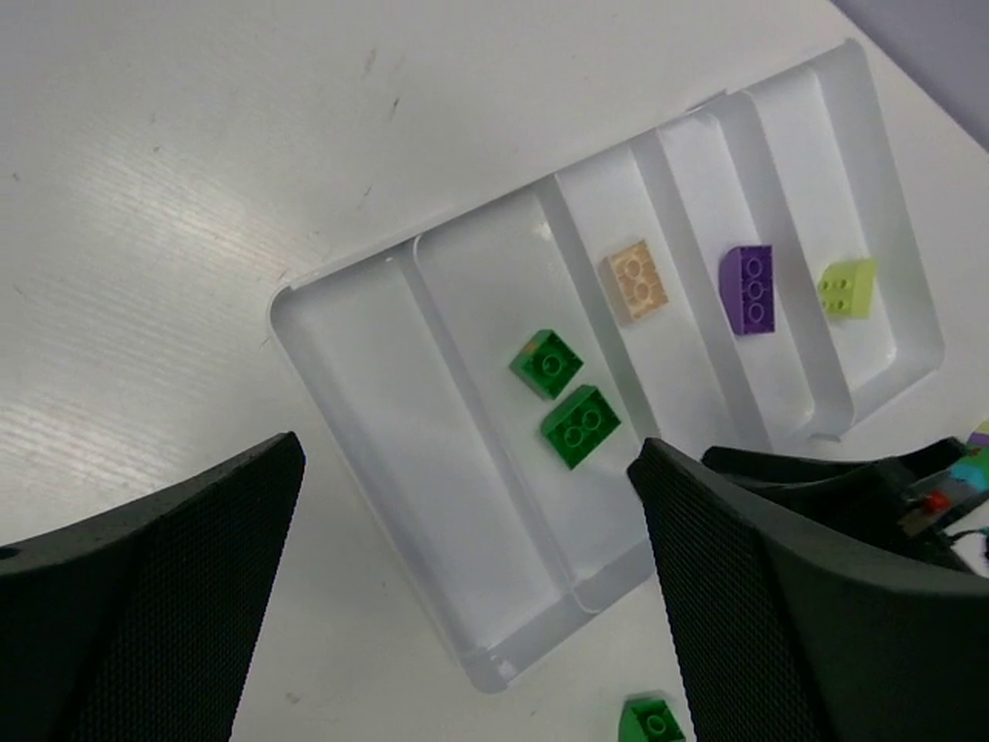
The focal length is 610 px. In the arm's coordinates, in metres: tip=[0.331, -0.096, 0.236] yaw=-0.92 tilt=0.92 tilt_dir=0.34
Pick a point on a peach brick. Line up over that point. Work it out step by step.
Peach brick: pixel (635, 283)
Spot straight below the gripper: (346, 398)
Offset right in the image ≈ 0.183 m
Offset up in the image ≈ 0.075 m
Image right, in the arm's axes = (cos(yaw), sin(yaw)) = (cos(-0.92), sin(-0.92)) = (0.606, -0.796)
Image up, in the arm's axes = (-sin(yaw), cos(yaw)) = (0.796, 0.606)
Move = offset right × image right + offset up × image up = 0.183 × (0.606, -0.796) + 0.075 × (0.796, 0.606) = (0.171, -0.100) m
Goal = tip + move = (0.331, -0.096) + (0.171, -0.100) = (0.502, -0.196) m
Distance to move = √(0.171² + (-0.100)²) = 0.198 m
Lined up before moving (within 0.02 m)? 0.198 ≥ 0.02, so no
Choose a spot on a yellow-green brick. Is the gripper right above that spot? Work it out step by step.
Yellow-green brick: pixel (847, 288)
Spot straight below the gripper: (346, 398)
Offset right in the image ≈ 0.372 m
Offset up in the image ≈ 0.081 m
Image right, in the arm's axes = (cos(yaw), sin(yaw)) = (cos(-0.92), sin(-0.92)) = (0.606, -0.796)
Image up, in the arm's axes = (-sin(yaw), cos(yaw)) = (0.796, 0.606)
Move = offset right × image right + offset up × image up = 0.372 × (0.606, -0.796) + 0.081 × (0.796, 0.606) = (0.290, -0.247) m
Goal = tip + move = (0.331, -0.096) + (0.290, -0.247) = (0.621, -0.343) m
Distance to move = √(0.290² + (-0.247)²) = 0.381 m
Lined up (within 0.02 m)? 0.381 ≥ 0.02, so no
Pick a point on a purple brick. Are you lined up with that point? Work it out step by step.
Purple brick: pixel (750, 288)
Spot straight below the gripper: (346, 398)
Offset right in the image ≈ 0.288 m
Offset up in the image ≈ 0.078 m
Image right, in the arm's axes = (cos(yaw), sin(yaw)) = (cos(-0.92), sin(-0.92)) = (0.606, -0.796)
Image up, in the arm's axes = (-sin(yaw), cos(yaw)) = (0.796, 0.606)
Move = offset right × image right + offset up × image up = 0.288 × (0.606, -0.796) + 0.078 × (0.796, 0.606) = (0.237, -0.182) m
Goal = tip + move = (0.331, -0.096) + (0.237, -0.182) = (0.568, -0.278) m
Distance to move = √(0.237² + (-0.182)²) = 0.299 m
Lined up (within 0.02 m)? 0.299 ≥ 0.02, so no
